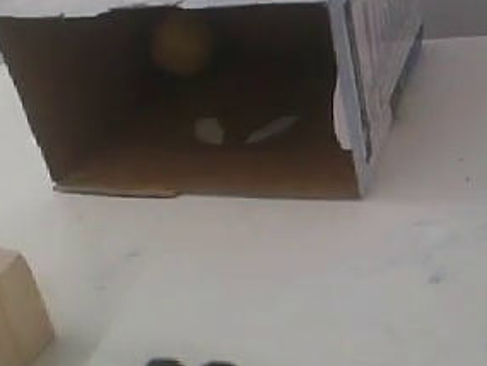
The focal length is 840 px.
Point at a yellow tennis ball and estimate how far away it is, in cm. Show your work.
Position in the image: (183, 41)
Endpoints: (152, 43), (214, 43)
Size in pixels = 214 − 152 = 62 px
Actual size ≈ 5.3 cm
Depth = focal length × actual size ÷ size in pixels = 840 × 5.3 ÷ 62 = 71.8 cm
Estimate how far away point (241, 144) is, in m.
0.62
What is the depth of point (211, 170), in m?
0.60
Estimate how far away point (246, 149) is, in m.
0.62
